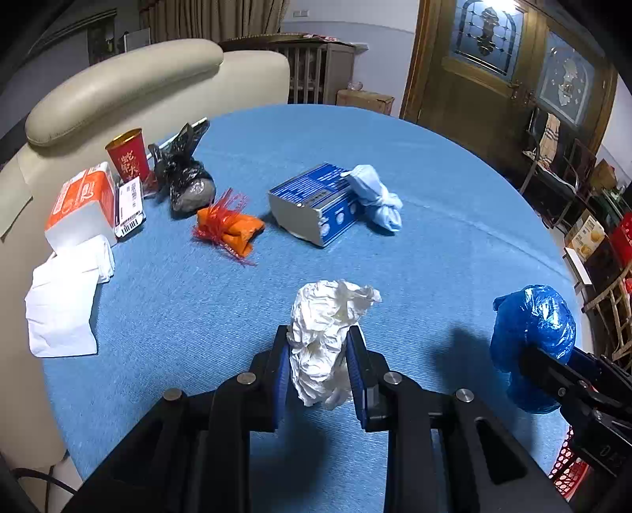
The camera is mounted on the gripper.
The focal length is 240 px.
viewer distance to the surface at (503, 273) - 23 centimetres
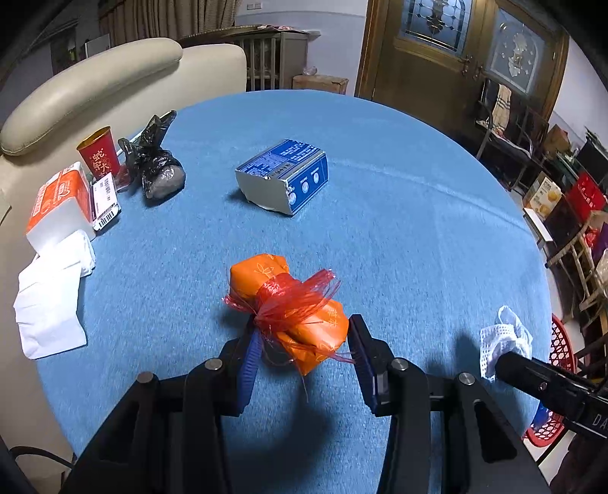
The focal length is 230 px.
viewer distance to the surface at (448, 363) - 15 centimetres
